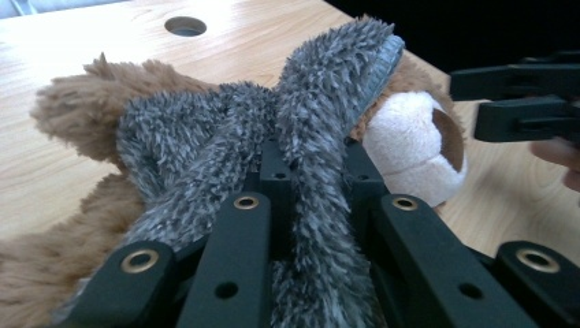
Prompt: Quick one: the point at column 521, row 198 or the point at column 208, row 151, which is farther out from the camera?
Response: The point at column 521, row 198

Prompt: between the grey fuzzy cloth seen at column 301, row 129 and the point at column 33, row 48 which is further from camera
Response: The point at column 33, row 48

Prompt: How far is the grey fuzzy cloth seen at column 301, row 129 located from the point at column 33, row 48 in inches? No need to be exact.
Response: 13 inches

